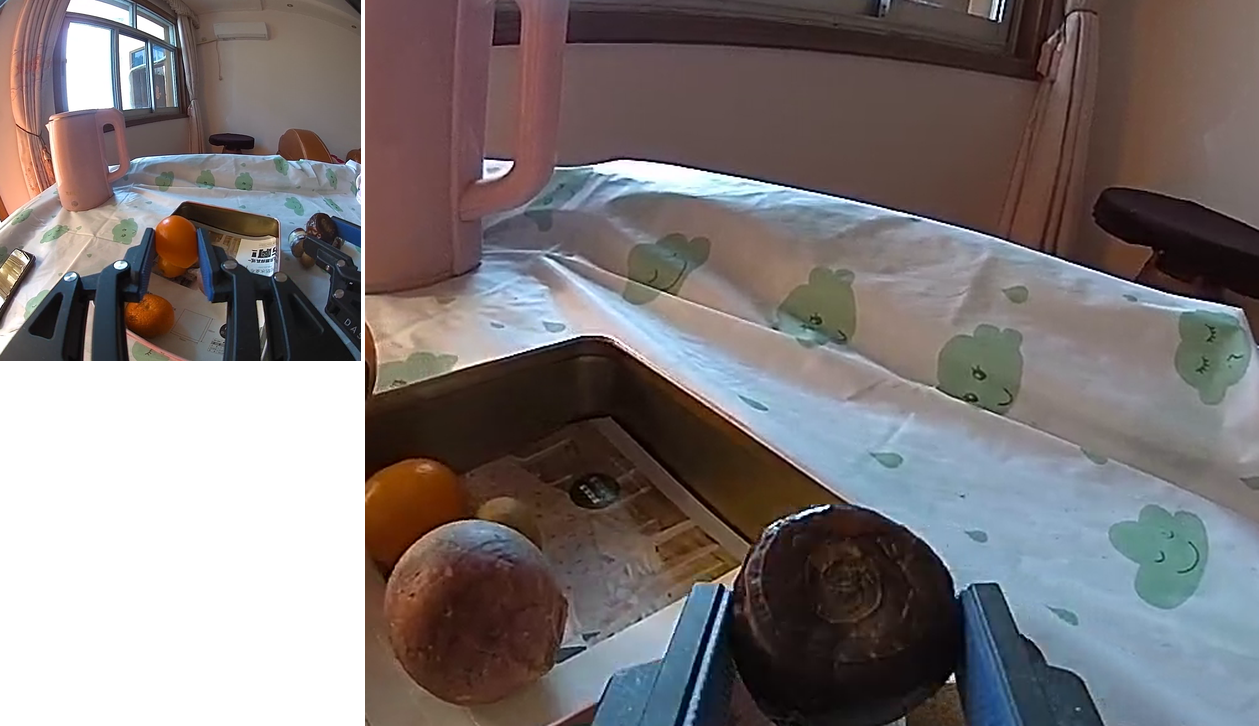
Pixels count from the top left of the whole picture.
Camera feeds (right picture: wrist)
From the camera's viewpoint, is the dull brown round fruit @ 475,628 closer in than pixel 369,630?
Yes.
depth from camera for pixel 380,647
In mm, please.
Approximately 187 millimeters.
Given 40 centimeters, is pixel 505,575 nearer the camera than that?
Yes.
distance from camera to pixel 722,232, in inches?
Approximately 17.2 inches.
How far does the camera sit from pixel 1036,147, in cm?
Approximately 220.8 centimeters.
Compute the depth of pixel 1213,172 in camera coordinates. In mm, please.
Approximately 2144 millimeters.
